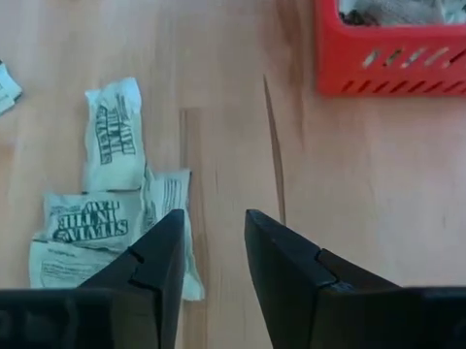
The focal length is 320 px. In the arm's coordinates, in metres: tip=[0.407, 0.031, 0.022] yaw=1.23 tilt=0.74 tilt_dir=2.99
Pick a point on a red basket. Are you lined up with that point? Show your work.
Red basket: at (424, 59)
Spot straight below the gripper: (226, 240)
Offset right in the picture ≈ 0.075 m
Offset up in the picture ≈ 0.056 m
Picture right, in the arm's axes = (cos(yaw), sin(yaw)) = (cos(1.23), sin(1.23)) = (0.334, 0.942)
Picture up, in the arm's axes = (-sin(yaw), cos(yaw)) = (-0.942, 0.334)
Move = offset right × picture right + offset up × picture up = 0.075 × (0.334, 0.942) + 0.056 × (-0.942, 0.334) = (-0.028, 0.089) m
Goal = tip + move = (0.407, 0.031) + (-0.028, 0.089) = (0.379, 0.120) m
Distance to move = √((-0.028)² + 0.089²) = 0.093 m
Lined up (within 0.02 m)? 0.093 ≥ 0.02, so no
